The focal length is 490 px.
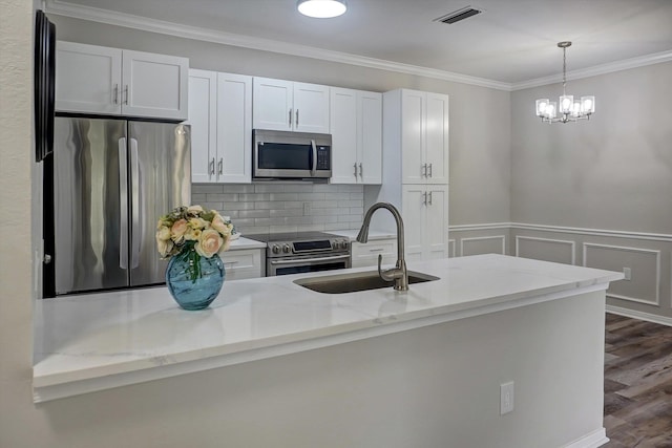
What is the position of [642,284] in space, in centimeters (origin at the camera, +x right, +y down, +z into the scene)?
(304, 60, 482)

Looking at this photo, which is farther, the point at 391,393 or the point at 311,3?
the point at 311,3

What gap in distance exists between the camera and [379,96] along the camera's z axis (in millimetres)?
4660

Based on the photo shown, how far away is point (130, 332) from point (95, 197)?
187cm

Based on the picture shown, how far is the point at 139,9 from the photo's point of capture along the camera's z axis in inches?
138

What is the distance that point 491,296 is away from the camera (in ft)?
6.13

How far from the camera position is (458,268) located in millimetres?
2463

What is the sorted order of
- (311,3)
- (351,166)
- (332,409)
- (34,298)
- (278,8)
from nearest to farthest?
1. (34,298)
2. (332,409)
3. (311,3)
4. (278,8)
5. (351,166)

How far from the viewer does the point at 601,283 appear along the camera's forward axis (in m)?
2.33

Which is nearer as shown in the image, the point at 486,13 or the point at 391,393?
the point at 391,393

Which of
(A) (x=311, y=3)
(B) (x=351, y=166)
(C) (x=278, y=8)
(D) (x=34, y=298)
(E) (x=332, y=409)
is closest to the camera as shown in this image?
(D) (x=34, y=298)

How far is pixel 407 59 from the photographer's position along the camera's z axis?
190 inches

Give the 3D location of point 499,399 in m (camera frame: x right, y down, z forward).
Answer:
(0.70, 0.75, 2.09)

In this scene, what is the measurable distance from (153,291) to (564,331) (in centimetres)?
184

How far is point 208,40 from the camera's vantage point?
399cm

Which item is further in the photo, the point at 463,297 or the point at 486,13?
the point at 486,13

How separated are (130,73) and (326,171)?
5.71ft

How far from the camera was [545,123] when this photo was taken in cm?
561

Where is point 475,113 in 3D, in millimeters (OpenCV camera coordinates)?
(1625, -1288, 5680)

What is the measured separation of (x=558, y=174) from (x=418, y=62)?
208 cm

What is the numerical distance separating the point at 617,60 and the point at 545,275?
3.63 m

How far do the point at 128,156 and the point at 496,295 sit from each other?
7.73 feet

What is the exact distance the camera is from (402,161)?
4.50 meters
